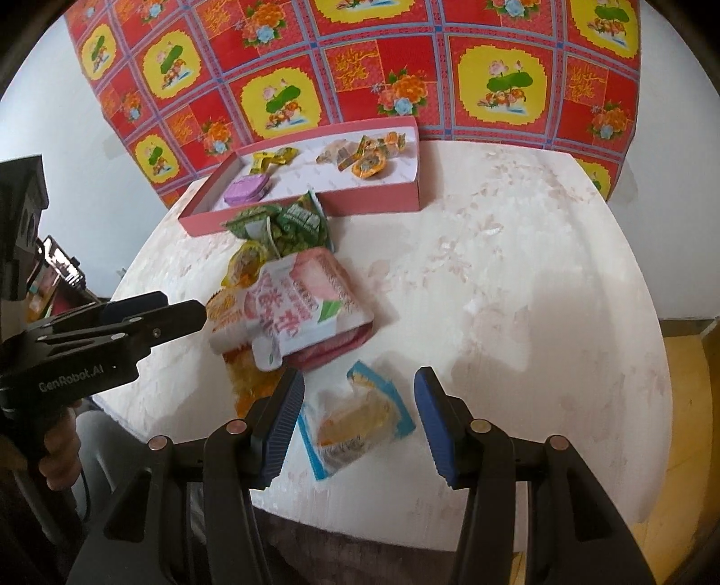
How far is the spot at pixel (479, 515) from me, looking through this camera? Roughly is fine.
In camera coordinates, the spot at pixel (479, 515) has a depth of 43 mm.
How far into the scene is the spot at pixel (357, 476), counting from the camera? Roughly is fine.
From the viewpoint of this photo, the spot at pixel (357, 476) is 130 mm away.
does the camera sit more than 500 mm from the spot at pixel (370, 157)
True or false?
False.
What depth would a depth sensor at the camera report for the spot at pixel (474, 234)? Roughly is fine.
The z-distance from the camera to the spot at pixel (474, 234) is 206 mm.
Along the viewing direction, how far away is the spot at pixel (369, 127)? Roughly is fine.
The spot at pixel (369, 127) appears at a camera distance of 316 mm.
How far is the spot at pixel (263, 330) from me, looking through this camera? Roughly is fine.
The spot at pixel (263, 330) sits 161 mm from the camera.
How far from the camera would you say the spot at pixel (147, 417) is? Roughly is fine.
The spot at pixel (147, 417) appears at a camera distance of 170 mm.
